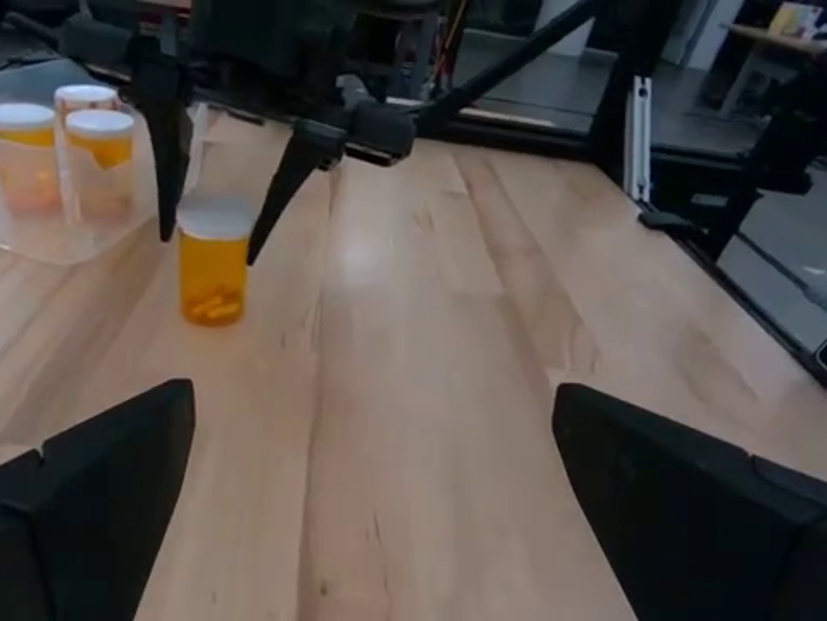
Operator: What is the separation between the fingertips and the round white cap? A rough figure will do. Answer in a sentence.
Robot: From the end effector fingertips to the round white cap it is 9 inches.
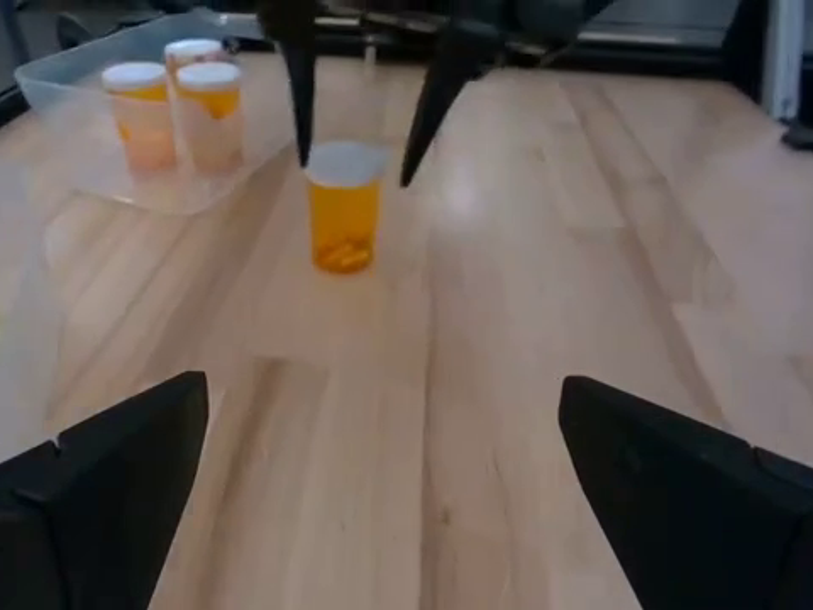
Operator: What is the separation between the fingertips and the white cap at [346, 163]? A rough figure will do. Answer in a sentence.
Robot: From the end effector fingertips to the white cap at [346, 163] it is 9 inches.
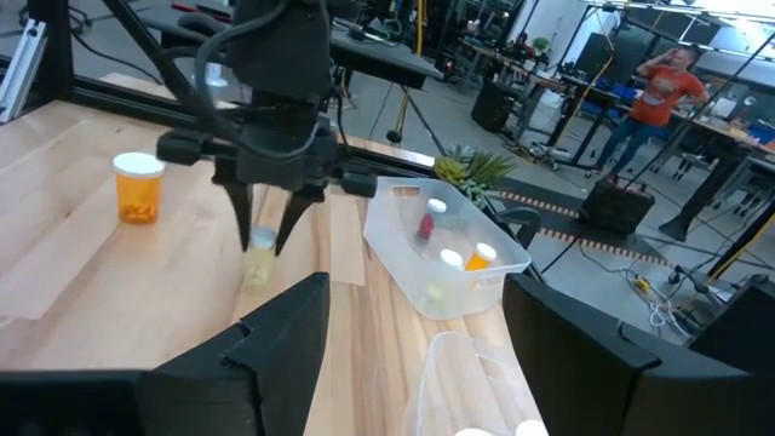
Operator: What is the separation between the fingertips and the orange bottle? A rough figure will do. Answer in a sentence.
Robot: From the end effector fingertips to the orange bottle it is 15 inches.
